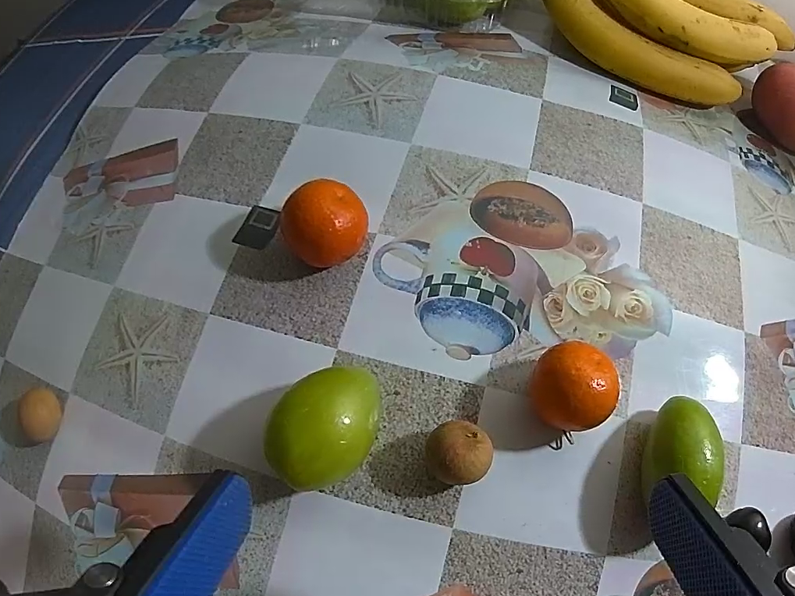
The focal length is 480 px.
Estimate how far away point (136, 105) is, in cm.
25.0
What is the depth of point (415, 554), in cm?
17.4
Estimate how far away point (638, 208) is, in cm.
24.2
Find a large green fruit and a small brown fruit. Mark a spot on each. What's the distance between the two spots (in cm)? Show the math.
Large green fruit: at (322, 426), depth ~ 15.8 cm
Small brown fruit: at (457, 447), depth ~ 17.0 cm
Difference across the image ~ 4.7 cm
Depth difference = 17.0 - 15.8 = 1.2 cm
Total distance = sqrt(difference across the image**2 + depth difference**2) = sqrt(4.7**2 + 1.2**2) = 4.9 cm
